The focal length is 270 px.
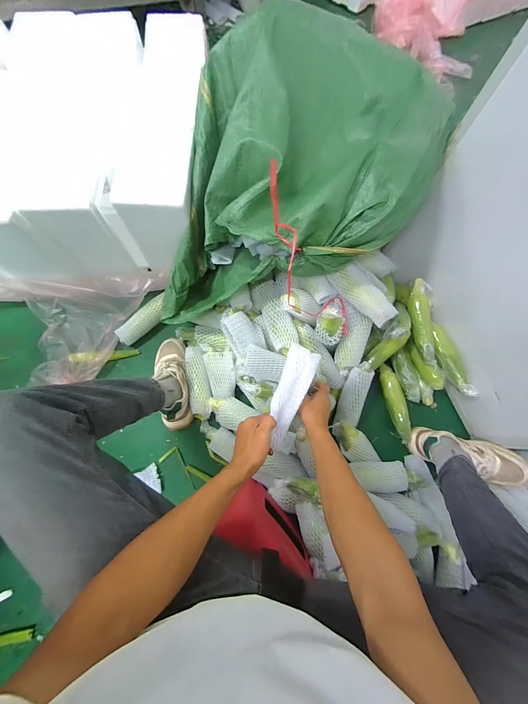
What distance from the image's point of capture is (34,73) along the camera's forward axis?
0.823 metres

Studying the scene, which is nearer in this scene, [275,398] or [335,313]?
[275,398]

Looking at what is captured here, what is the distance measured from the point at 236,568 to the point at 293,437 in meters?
0.323

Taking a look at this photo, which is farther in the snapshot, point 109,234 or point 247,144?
point 109,234

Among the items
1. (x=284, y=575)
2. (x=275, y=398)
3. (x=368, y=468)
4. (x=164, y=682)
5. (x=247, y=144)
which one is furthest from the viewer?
(x=368, y=468)

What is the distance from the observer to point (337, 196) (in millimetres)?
537

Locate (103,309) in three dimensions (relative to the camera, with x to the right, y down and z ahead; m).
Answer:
(-0.514, -0.136, 0.857)

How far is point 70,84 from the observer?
2.740ft

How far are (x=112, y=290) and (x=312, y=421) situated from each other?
0.742 m

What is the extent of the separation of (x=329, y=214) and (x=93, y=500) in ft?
2.076

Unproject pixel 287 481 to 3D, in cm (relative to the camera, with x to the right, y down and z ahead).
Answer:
(5.7, 31.4, 64.5)

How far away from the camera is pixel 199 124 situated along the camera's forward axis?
669 millimetres

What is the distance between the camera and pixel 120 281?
2.775 feet

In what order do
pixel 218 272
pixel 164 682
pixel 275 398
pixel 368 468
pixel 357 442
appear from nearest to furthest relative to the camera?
pixel 164 682 < pixel 275 398 < pixel 368 468 < pixel 357 442 < pixel 218 272

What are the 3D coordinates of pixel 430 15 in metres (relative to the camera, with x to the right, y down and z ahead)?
(0.908, -1.841, 1.458)

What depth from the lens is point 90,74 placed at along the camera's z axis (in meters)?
0.842

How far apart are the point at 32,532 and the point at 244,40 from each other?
98.6cm

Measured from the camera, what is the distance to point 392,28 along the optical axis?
4.336 ft

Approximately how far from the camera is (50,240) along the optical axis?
696 millimetres

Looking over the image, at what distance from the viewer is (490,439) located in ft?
2.535

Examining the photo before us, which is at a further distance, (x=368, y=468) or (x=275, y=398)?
(x=368, y=468)

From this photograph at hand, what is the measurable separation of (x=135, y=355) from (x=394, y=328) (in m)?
0.798

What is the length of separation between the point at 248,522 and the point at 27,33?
4.997 feet
